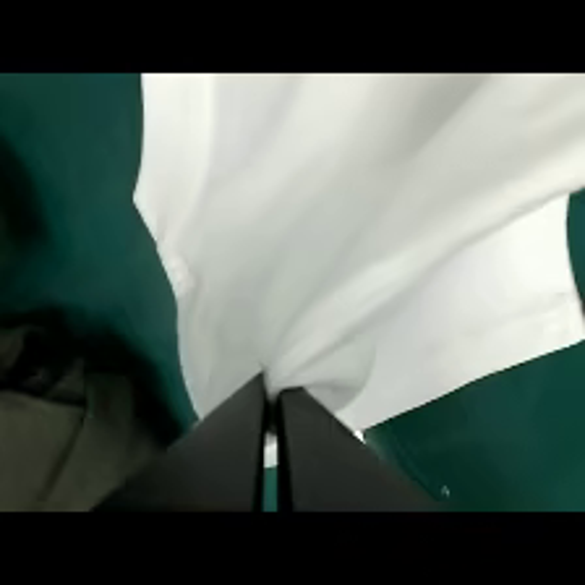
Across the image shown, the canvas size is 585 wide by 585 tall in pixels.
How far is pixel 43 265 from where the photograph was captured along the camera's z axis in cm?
33.0

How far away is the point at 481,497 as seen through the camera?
313 millimetres

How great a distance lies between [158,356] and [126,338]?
0.063 feet

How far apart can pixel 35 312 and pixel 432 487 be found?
0.738 ft

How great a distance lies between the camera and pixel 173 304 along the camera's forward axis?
32.5cm

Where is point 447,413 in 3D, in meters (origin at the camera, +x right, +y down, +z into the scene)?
(0.087, 0.056, 0.312)

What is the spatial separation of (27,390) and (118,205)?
0.333 feet

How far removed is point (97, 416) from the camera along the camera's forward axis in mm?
299

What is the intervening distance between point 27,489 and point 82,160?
16.1 centimetres

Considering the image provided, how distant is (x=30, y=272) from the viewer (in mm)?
332

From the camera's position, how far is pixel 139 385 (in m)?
0.331

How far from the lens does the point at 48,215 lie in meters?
0.326

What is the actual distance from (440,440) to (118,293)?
18.0 cm

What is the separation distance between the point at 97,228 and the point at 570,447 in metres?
0.260

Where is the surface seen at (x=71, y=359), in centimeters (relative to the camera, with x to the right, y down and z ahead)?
(-10.3, 2.9, 32.3)

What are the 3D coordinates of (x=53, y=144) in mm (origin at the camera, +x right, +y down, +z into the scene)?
(-111, -80, 319)

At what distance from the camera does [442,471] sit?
0.315 m

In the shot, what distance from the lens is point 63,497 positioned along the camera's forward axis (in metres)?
0.287
